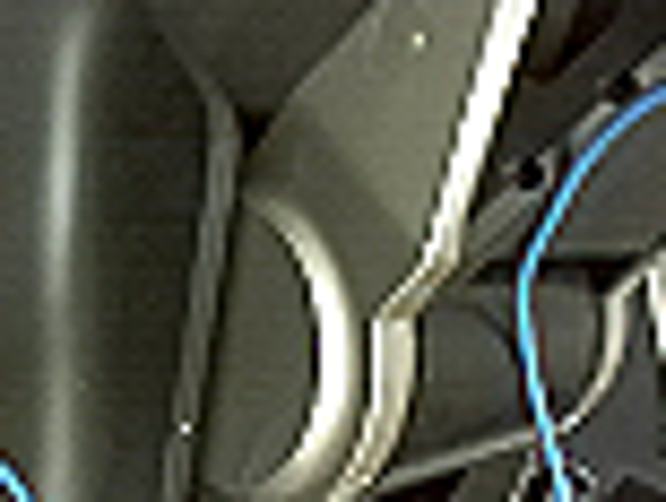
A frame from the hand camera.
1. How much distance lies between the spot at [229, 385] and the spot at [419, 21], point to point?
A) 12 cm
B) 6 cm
A) 12 cm
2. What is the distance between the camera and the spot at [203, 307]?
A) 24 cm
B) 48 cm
A) 24 cm
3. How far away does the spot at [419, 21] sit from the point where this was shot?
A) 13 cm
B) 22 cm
B) 22 cm
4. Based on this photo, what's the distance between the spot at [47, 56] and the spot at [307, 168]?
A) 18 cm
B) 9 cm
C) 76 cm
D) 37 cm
B) 9 cm
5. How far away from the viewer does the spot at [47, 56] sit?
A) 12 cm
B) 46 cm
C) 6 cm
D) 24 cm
D) 24 cm
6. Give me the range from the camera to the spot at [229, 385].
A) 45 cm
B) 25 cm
B) 25 cm
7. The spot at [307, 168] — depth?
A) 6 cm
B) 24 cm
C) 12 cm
B) 24 cm
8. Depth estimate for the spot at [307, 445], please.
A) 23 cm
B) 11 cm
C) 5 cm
A) 23 cm
